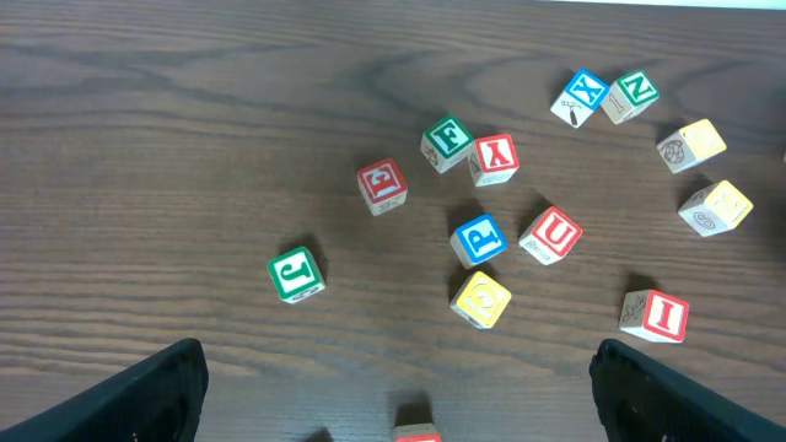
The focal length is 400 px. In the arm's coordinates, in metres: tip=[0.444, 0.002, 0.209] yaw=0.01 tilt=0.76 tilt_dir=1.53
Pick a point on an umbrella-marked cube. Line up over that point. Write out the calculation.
Umbrella-marked cube: pixel (292, 269)
Where the gripper would land: (377, 351)
Offset right in the image ≈ -0.061 m
Offset up in the image ≈ 0.055 m
Image right, in the arm's axes = (cos(yaw), sin(yaw)) = (cos(0.01), sin(0.01)) = (1.000, 0.010)
Image up, in the arm's axes = (-sin(yaw), cos(yaw)) = (-0.010, 1.000)
Move = offset right × image right + offset up × image up = -0.061 × (1.000, 0.010) + 0.055 × (-0.010, 1.000) = (-0.062, 0.054) m
Target = tip + move = (0.444, 0.002) + (-0.062, 0.054) = (0.382, 0.056) m
Length of the move = √((-0.062)² + 0.054²) = 0.082 m
Lined up already (within 0.02 m)? 0.082 ≥ 0.02, so no
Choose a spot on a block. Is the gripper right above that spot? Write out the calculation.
Block: pixel (653, 319)
Where the gripper would land: (377, 351)
Offset right in the image ≈ 0.196 m
Offset up in the image ≈ 0.024 m
Image right, in the arm's axes = (cos(yaw), sin(yaw)) = (cos(0.01), sin(0.01)) = (1.000, 0.010)
Image up, in the arm's axes = (-sin(yaw), cos(yaw)) = (-0.010, 1.000)
Move = offset right × image right + offset up × image up = 0.196 × (1.000, 0.010) + 0.024 × (-0.010, 1.000) = (0.196, 0.026) m
Target = tip + move = (0.444, 0.002) + (0.196, 0.026) = (0.640, 0.028) m
Length of the move = √(0.196² + 0.026²) = 0.198 m
Lined up (within 0.02 m)? 0.198 ≥ 0.02, so no
